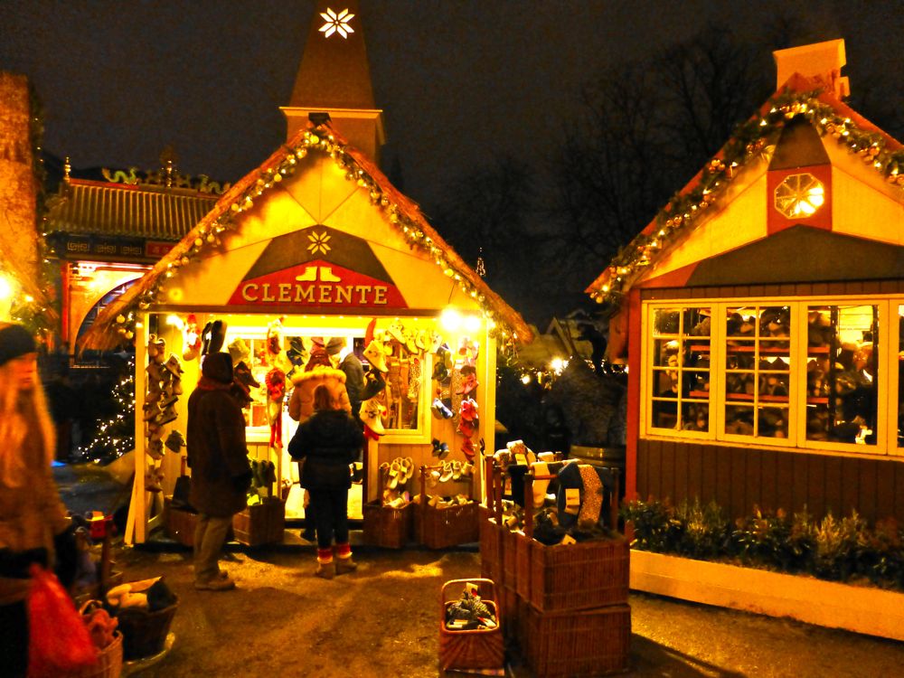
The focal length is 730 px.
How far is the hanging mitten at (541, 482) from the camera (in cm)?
543.4
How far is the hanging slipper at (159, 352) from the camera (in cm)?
774.2
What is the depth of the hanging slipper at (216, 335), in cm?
766.8
